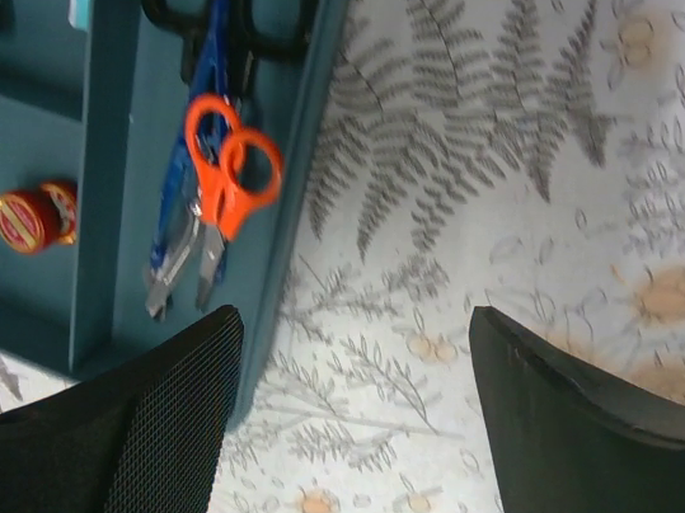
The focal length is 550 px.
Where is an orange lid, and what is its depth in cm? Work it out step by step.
Location: (26, 212)
Opposite edges: (27, 191), (27, 253)
Span in the image = 253 - 191 = 62 px
Actual span: about 2.5 cm
Depth = focal length * actual span / span in the image = 550 * 2.5 / 62 = 22.2 cm
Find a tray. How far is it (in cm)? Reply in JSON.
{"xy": [48, 106], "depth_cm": 19.1}
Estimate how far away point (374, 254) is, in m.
0.201
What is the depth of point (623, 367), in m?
0.192
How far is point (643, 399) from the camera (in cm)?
8.4
